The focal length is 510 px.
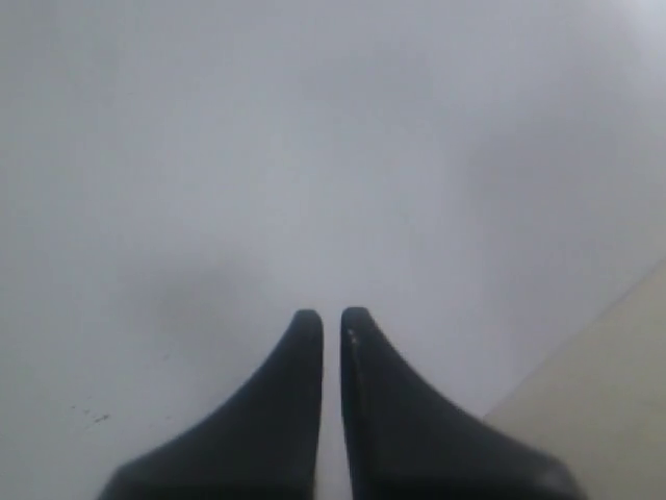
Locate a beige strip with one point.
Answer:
[614,386]

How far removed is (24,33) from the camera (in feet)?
0.68

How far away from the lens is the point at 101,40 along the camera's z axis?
214mm
